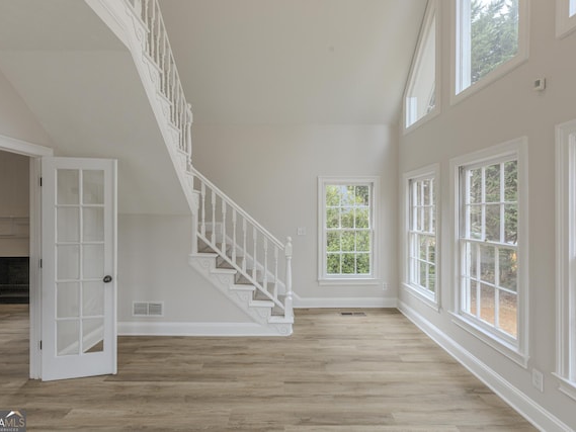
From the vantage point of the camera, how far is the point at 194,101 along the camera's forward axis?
5.21 metres

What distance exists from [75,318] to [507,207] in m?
3.90

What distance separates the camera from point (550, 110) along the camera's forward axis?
7.78ft

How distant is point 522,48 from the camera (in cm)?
263

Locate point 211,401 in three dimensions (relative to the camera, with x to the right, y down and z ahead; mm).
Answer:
(-602, 1449, 2800)

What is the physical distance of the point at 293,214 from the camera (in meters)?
5.55

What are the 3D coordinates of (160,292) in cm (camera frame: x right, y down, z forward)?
(-154, 93, 432)

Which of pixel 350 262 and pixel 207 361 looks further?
pixel 350 262

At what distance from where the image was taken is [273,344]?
13.1ft

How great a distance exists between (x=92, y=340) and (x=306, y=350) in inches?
82.2

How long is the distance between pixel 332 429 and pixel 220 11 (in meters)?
4.51

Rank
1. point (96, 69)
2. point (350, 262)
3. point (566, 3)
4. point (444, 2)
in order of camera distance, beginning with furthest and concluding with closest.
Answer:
1. point (350, 262)
2. point (444, 2)
3. point (96, 69)
4. point (566, 3)

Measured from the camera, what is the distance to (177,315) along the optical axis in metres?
4.31

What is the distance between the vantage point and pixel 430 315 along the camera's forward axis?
4.31 metres

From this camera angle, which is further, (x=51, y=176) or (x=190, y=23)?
(x=190, y=23)

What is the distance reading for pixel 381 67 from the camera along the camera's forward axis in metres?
4.91

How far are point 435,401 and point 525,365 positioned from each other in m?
0.71

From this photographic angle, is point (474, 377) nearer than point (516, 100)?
No

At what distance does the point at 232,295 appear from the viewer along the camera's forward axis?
4.28 m

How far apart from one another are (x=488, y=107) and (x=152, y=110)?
112 inches

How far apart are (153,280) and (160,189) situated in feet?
3.87

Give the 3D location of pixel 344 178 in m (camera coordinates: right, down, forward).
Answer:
(0.88, -0.58, 5.58)

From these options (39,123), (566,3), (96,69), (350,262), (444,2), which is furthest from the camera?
(350,262)
